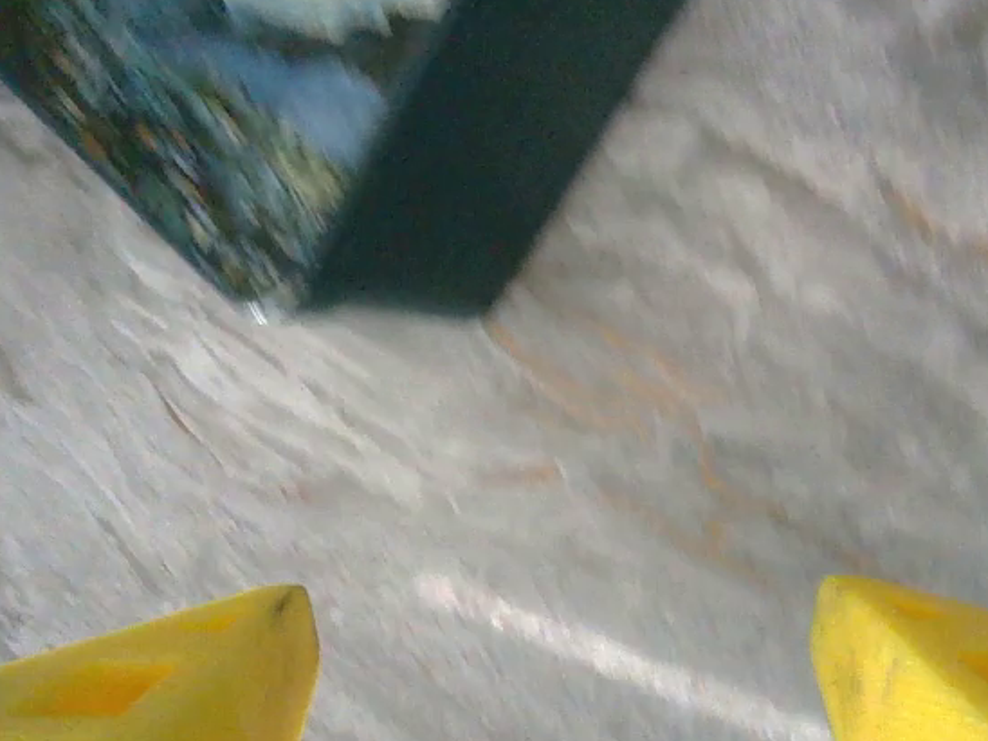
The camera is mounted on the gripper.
To bring the jaws onto the starry box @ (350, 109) vertically in the wrist view, the gripper should travel 5.8 cm up.
Only counting the approach direction, the starry box is forward of the fingertip plane by 5.7 cm.
The lateral correction needed for the starry box is to the left.
